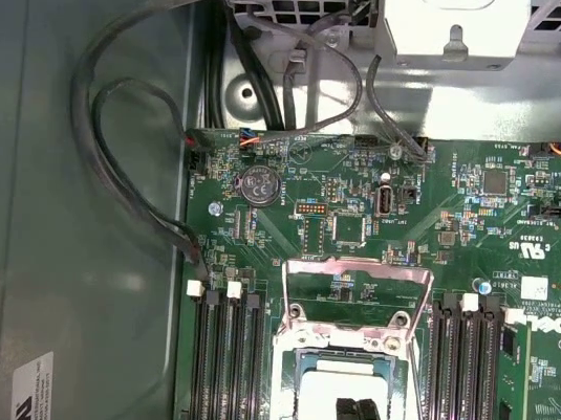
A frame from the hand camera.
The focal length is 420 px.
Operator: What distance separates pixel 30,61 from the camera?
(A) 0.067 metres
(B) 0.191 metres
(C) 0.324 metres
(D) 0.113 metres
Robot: D
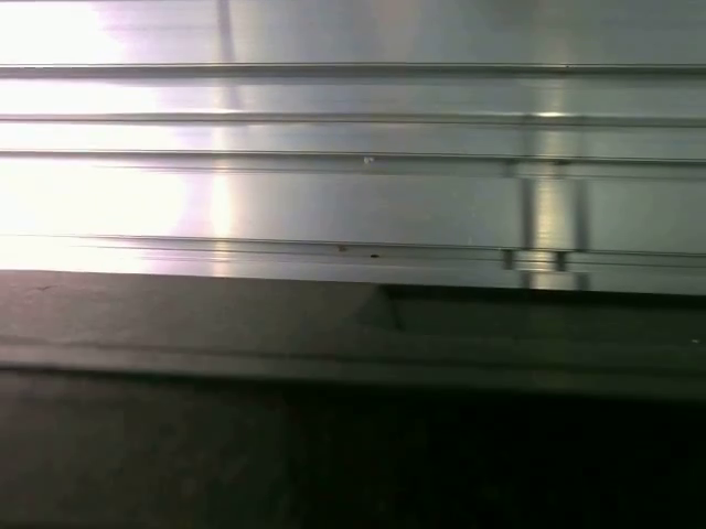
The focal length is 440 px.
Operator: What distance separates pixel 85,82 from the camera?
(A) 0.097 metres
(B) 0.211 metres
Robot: B
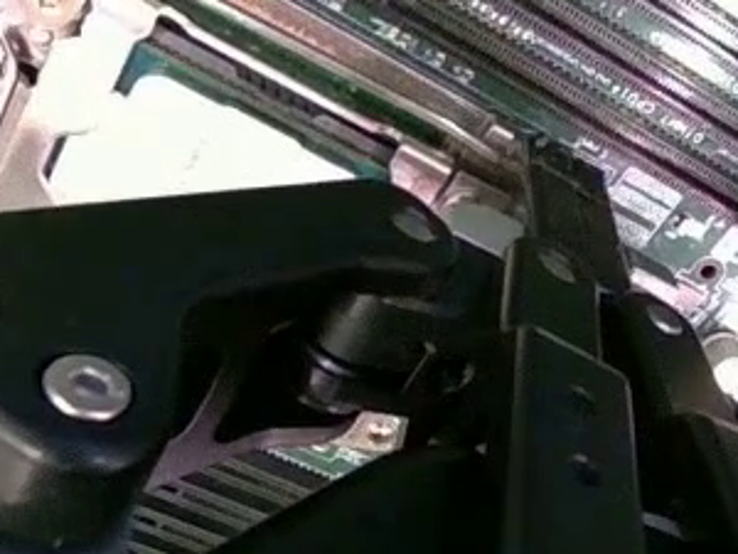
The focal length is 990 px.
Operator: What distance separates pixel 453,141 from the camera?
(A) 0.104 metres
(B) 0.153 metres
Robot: B
